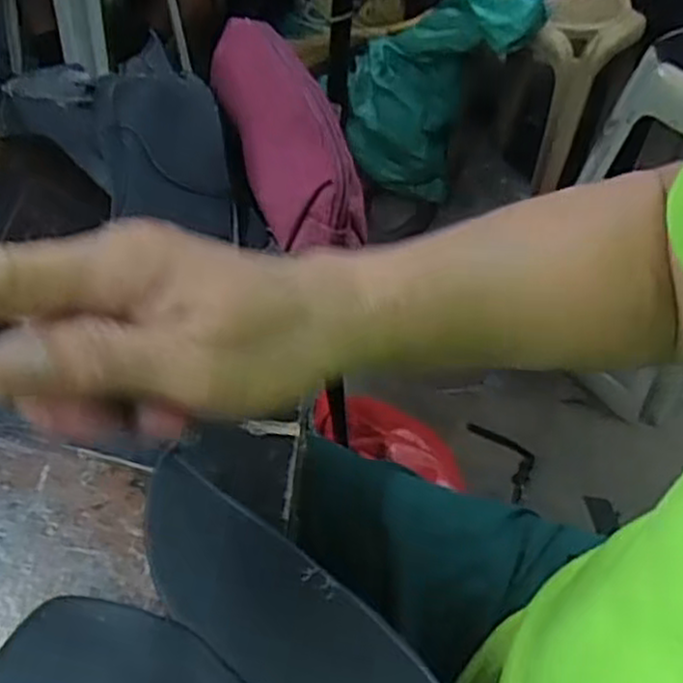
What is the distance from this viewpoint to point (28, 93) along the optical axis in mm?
619

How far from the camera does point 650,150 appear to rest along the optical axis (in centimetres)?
119.6

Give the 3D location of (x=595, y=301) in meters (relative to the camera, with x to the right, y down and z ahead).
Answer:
(0.107, -0.017, 0.329)

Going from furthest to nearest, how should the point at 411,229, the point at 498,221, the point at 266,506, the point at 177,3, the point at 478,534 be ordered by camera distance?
the point at 177,3, the point at 411,229, the point at 478,534, the point at 266,506, the point at 498,221

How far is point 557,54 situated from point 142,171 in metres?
1.122

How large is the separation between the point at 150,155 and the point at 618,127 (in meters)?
0.871

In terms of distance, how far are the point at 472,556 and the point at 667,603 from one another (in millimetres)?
227

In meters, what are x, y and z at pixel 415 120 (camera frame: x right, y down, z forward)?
(0.148, -0.443, 1.549)

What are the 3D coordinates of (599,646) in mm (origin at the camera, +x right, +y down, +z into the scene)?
(85, 101, 258)

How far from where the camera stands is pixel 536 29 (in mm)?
1314

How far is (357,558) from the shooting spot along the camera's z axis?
446mm

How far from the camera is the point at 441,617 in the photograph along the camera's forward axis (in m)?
0.431

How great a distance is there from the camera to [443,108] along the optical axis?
5.131 feet

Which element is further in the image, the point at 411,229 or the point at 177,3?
the point at 177,3

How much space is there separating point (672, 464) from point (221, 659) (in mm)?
1048

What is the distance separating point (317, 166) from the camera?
48.0 centimetres

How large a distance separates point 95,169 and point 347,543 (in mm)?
284

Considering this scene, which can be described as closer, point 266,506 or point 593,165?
point 266,506

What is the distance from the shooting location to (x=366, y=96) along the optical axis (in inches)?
62.71

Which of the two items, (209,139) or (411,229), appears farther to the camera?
(411,229)

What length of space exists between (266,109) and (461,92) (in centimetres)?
113.8

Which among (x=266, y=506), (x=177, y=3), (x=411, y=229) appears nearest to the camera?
(x=266, y=506)

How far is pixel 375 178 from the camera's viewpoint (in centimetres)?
160.9
